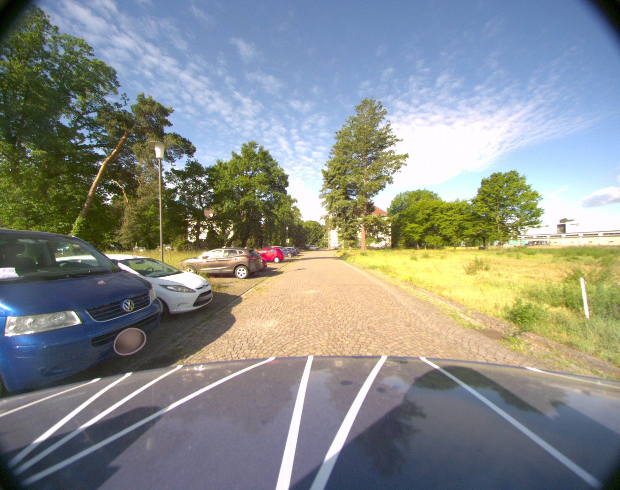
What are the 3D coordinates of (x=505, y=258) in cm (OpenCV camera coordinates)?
(1819, 104, 2044)

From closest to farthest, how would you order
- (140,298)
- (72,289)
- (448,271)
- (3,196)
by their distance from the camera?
(72,289) < (140,298) < (448,271) < (3,196)

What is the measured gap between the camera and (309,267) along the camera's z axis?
16315mm

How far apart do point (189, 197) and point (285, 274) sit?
3608 cm

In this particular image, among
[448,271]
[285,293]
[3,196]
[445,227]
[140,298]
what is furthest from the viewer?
[445,227]

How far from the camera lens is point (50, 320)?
2.28 metres

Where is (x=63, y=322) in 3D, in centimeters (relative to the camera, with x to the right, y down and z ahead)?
(-264, 80, 232)

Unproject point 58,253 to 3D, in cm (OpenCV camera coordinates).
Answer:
(-395, 9, 340)

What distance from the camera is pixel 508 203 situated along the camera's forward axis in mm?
28658

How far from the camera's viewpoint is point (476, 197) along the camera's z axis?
102 feet

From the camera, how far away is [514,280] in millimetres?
9446

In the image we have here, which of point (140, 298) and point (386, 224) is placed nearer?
point (140, 298)

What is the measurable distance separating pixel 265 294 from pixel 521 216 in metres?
34.4

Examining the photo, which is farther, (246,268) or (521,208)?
(521,208)

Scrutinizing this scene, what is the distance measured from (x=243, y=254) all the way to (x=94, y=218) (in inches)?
1061

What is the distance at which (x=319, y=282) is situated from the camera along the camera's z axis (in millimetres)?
9935

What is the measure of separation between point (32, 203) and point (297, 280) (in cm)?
3027

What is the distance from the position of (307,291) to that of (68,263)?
20.4 ft

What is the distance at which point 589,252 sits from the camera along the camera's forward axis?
821 inches

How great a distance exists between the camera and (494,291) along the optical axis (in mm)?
6773

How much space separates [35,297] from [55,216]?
38587mm

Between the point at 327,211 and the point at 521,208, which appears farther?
the point at 327,211

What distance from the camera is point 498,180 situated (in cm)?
2992
